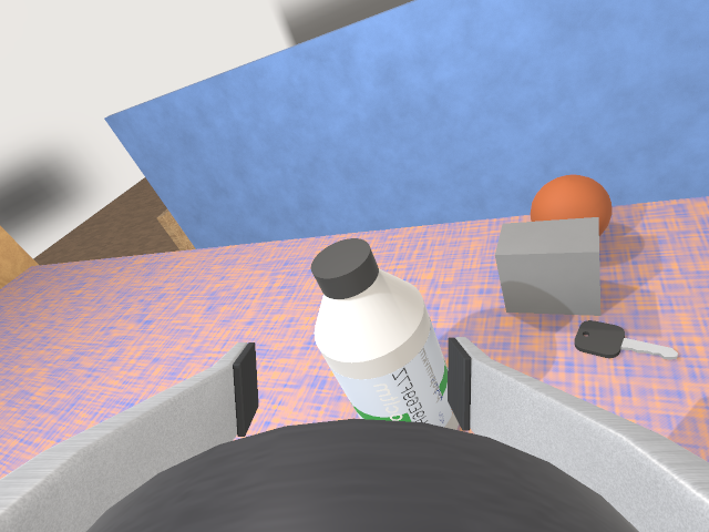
In terms of depth, which comes first from the camera: the bottle near <379, 339> or the ball near <572, 201>?
I'd say the bottle.
Taking depth into account, what's the distance between the block near <551, 266> and the bottle near <379, 339>? Roughly is fine.
Looks like 14 cm.
Identify the one closer to the camera: the point at <586, 448> or the block near <551, 266>.
The point at <586, 448> is closer.
What depth does the camera see the key near <614, 341> at? Roughly is fine.
Estimated at 25 cm.
checking depth order, the point at <339, 171> or the point at <365, 44> nearer the camera?
The point at <365, 44> is closer to the camera.
Tell me how far into the scene the point at <698, 377> sits, measured from the camera. Roughly is fine.
22 cm from the camera.
Say how much deeper the point at <265, 135> sits than the point at <320, 247>. Roughly is fine.
The gap is 39 cm.
Find the depth of the point at <495, 55>. Roughly is fine.
Looks like 63 cm.
